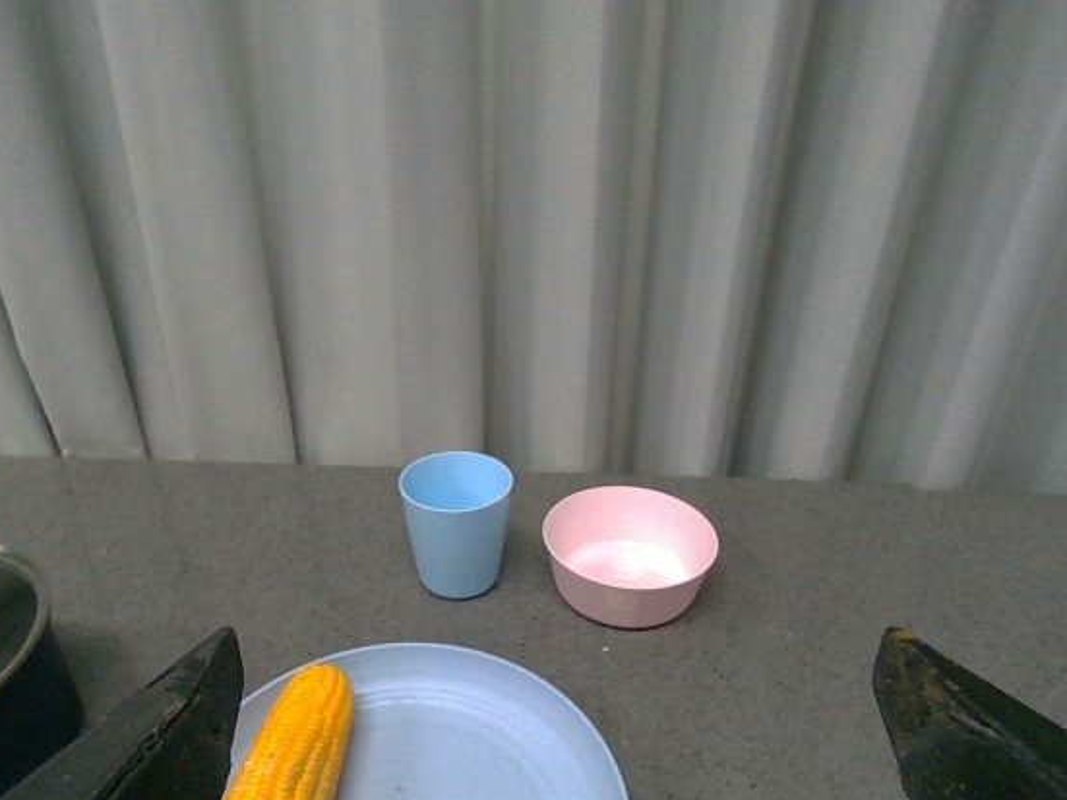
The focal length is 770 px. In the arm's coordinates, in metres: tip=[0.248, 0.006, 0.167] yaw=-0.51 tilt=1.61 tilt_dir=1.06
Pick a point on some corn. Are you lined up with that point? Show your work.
Corn: at (275, 795)
Where the gripper would land if it went straight down: below the picture
Offset right in the picture ≈ -0.106 m
Offset up in the picture ≈ 0.161 m
Picture right, in the arm's axes = (cos(yaw), sin(yaw)) = (cos(-0.51), sin(-0.51)) = (0.873, -0.488)
Picture up, in the arm's axes = (-sin(yaw), cos(yaw)) = (0.488, 0.873)
Move = offset right × picture right + offset up × picture up = -0.106 × (0.873, -0.488) + 0.161 × (0.488, 0.873) = (-0.014, 0.192) m
Target = tip + move = (0.248, 0.006) + (-0.014, 0.192) = (0.234, 0.198) m
Length of the move = √((-0.014)² + 0.192²) = 0.193 m
Lined up (within 0.02 m)? 0.193 ≥ 0.02, so no
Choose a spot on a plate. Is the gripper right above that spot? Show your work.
Plate: at (459, 795)
Where the gripper would land if it went straight down: below the picture
Offset right in the picture ≈ -0.026 m
Offset up in the picture ≈ 0.196 m
Picture right, in the arm's axes = (cos(yaw), sin(yaw)) = (cos(-0.51), sin(-0.51)) = (0.873, -0.488)
Picture up, in the arm's axes = (-sin(yaw), cos(yaw)) = (0.488, 0.873)
Move = offset right × picture right + offset up × picture up = -0.026 × (0.873, -0.488) + 0.196 × (0.488, 0.873) = (0.073, 0.184) m
Target = tip + move = (0.248, 0.006) + (0.073, 0.184) = (0.321, 0.190) m
Length of the move = √(0.073² + 0.184²) = 0.198 m
Lined up (within 0.02 m)? 0.198 ≥ 0.02, so no
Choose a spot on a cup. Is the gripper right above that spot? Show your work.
Cup: at (454, 520)
Where the gripper would land if it went straight down: below the picture
Offset right in the picture ≈ -0.031 m
Offset up in the picture ≈ 0.346 m
Picture right, in the arm's axes = (cos(yaw), sin(yaw)) = (cos(-0.51), sin(-0.51)) = (0.873, -0.488)
Picture up, in the arm's axes = (-sin(yaw), cos(yaw)) = (0.488, 0.873)
Move = offset right × picture right + offset up × picture up = -0.031 × (0.873, -0.488) + 0.346 × (0.488, 0.873) = (0.142, 0.317) m
Target = tip + move = (0.248, 0.006) + (0.142, 0.317) = (0.390, 0.323) m
Length of the move = √(0.142² + 0.317²) = 0.347 m
Lined up (within 0.02 m)? 0.347 ≥ 0.02, so no
